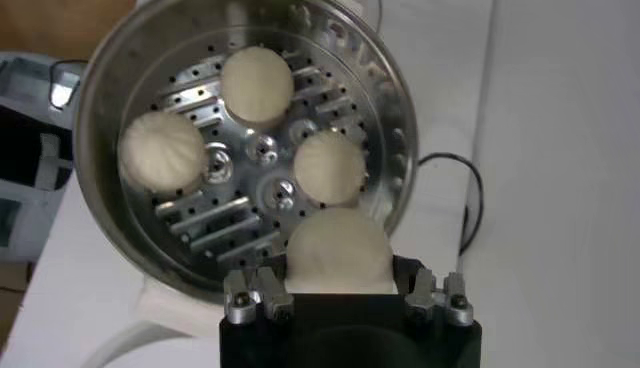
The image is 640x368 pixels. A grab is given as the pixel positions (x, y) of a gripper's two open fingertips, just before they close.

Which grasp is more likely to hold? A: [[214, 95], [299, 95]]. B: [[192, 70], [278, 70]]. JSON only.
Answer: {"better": "A", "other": "finger_hits_object"}

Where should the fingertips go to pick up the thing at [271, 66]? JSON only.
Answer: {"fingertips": [[213, 88], [299, 92]]}

